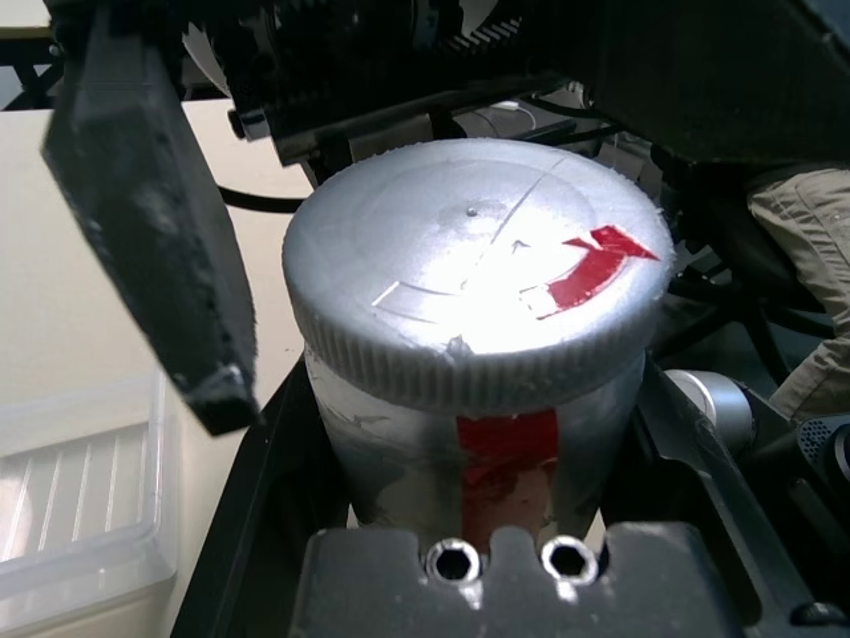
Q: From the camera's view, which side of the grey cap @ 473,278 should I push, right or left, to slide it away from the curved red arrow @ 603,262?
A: Right.
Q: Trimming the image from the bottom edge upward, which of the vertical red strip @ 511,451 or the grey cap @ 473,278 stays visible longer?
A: The grey cap.
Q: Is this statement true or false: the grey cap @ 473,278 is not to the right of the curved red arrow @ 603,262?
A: True.
